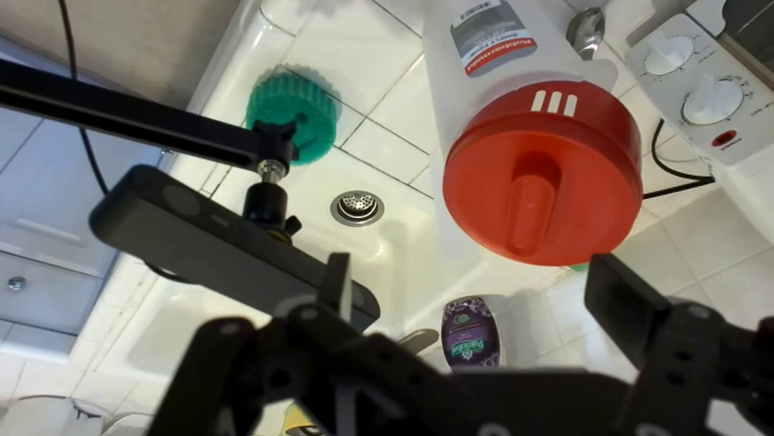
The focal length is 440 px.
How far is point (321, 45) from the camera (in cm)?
45.2
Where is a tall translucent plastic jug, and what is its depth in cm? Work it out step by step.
Position in the image: (483, 82)
Edges: (439, 141), (633, 116)
Size in pixels = sqrt((633 - 439)^2 + (141 - 116)^2) = 196 px
Actual size: about 12.3 cm
Distance from the camera = focal length * actual size / size in pixels = 440 * 12.3 / 196 = 27.6 cm
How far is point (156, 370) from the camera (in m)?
1.055
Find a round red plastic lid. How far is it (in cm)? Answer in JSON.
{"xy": [543, 175], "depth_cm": 25.3}
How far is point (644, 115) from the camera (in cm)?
53.8
